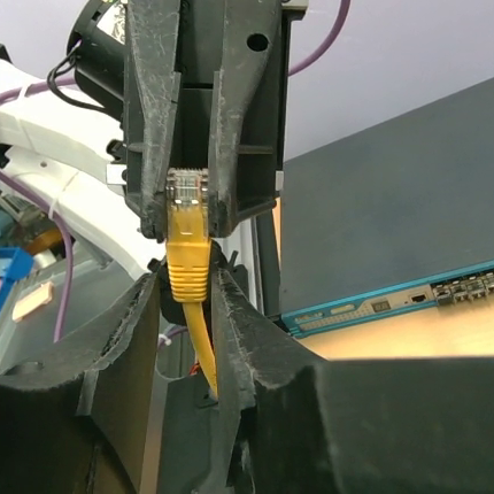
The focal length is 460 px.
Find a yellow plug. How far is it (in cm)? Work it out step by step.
Pixel: (187, 244)
Endpoints: (171, 283), (207, 281)
Size in the image = √((207 - 171)² + (283 - 281)²) = 36 px
Physical size ≈ 1.1 cm
Distance from the camera = focal length · physical size / size in the image = 460 · 1.1 / 36 = 14.1 cm
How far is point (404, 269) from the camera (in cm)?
43.4
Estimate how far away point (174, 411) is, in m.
0.514
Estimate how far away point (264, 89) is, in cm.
18.5
